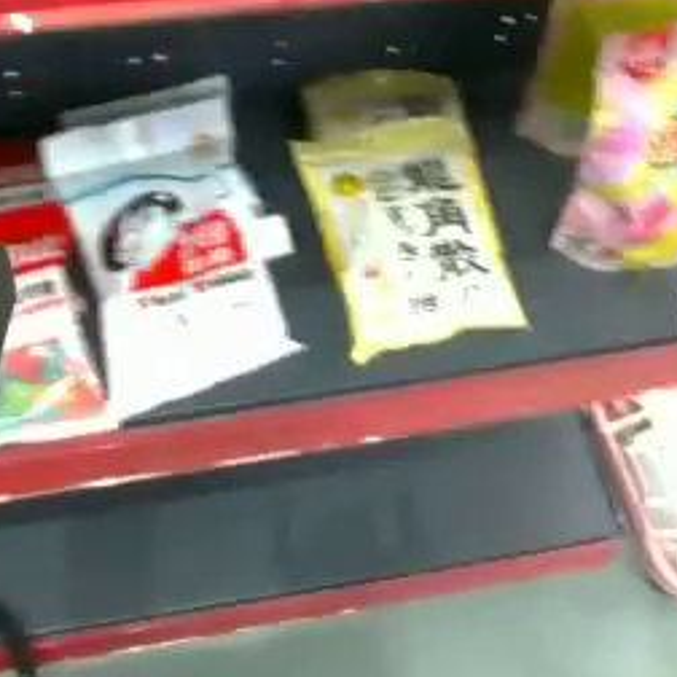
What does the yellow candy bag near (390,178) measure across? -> 13.5 cm
